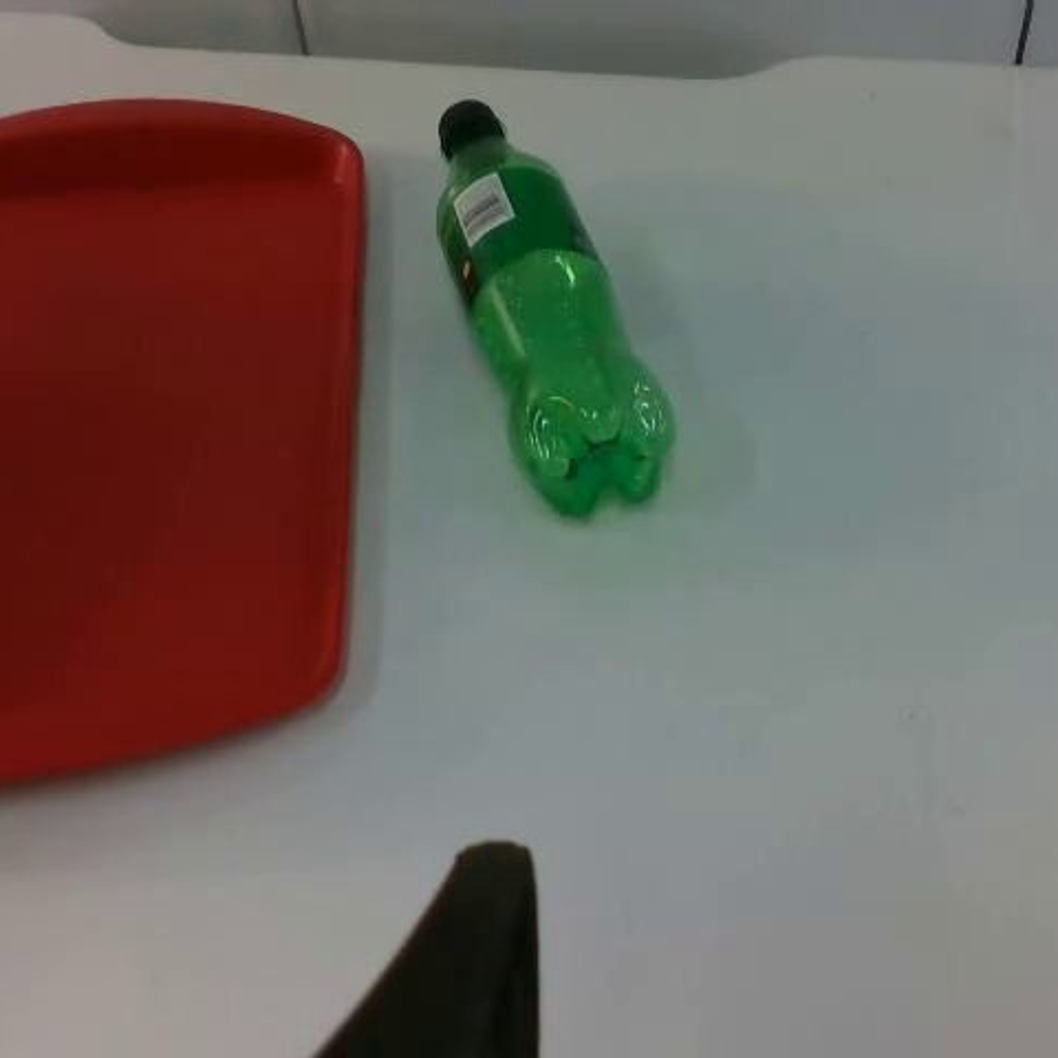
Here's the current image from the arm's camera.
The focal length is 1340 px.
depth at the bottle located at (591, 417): 19 inches
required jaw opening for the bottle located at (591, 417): 2 inches
